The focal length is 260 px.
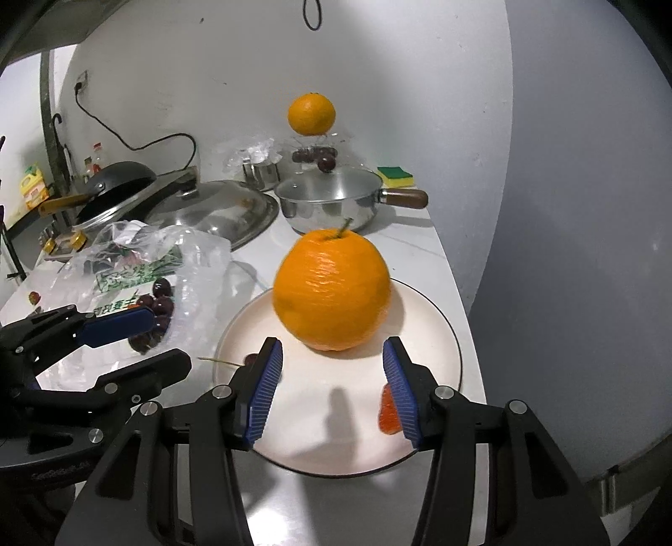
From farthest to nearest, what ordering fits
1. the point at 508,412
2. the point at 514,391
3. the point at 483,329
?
the point at 483,329
the point at 514,391
the point at 508,412

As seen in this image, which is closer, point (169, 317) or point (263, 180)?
point (169, 317)

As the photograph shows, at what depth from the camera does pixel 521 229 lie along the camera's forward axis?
0.34 metres

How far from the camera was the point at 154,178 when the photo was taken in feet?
1.84

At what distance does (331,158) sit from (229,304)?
24.9cm

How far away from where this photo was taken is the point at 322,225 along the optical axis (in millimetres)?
352

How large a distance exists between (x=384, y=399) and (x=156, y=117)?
917 mm

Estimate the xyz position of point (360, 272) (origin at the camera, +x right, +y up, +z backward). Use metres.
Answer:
(0.018, 0.002, -0.167)

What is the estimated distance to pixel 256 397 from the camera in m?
0.08

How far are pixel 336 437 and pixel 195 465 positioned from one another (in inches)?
5.04

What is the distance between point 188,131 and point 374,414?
2.663 feet

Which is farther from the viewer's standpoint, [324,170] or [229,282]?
[324,170]

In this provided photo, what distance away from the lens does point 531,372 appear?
29.2 cm

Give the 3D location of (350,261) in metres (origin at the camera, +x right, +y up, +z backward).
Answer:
(0.012, 0.009, -0.169)

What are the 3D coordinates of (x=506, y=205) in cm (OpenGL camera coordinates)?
(32.1, 12.8, -38.5)

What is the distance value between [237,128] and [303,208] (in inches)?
17.38

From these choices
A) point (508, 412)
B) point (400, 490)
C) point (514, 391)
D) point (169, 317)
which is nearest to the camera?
point (508, 412)

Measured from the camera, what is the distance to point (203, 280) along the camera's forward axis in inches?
8.94

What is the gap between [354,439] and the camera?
0.485 ft

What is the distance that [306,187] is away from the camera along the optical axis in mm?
387

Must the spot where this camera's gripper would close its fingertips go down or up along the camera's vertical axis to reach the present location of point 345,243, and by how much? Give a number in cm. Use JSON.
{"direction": "up", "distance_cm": 5.8}

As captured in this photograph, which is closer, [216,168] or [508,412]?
[508,412]

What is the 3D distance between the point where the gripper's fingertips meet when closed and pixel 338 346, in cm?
5.4

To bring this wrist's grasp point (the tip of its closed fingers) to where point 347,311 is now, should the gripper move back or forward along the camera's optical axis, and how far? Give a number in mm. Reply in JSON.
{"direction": "forward", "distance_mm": 35}

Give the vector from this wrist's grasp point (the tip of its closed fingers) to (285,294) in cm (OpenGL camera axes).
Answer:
(-3.3, 2.3, -4.7)

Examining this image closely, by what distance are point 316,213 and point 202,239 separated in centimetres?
15.4

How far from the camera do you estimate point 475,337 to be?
0.54m
